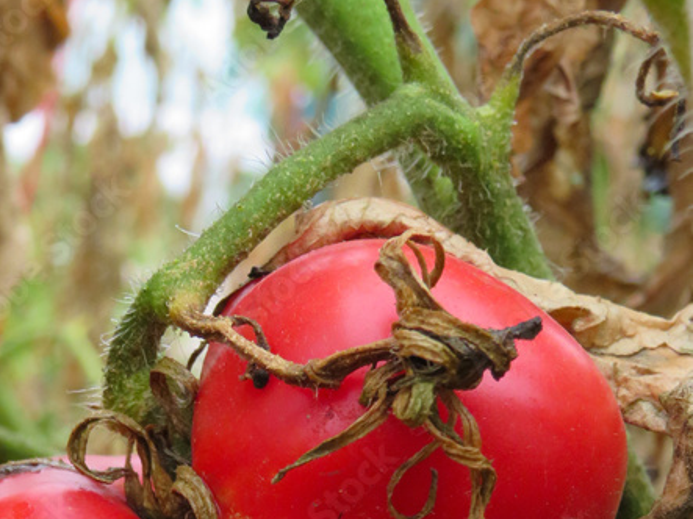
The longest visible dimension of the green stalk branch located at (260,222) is 5.7cm.
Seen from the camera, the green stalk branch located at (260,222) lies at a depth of 29.2cm.
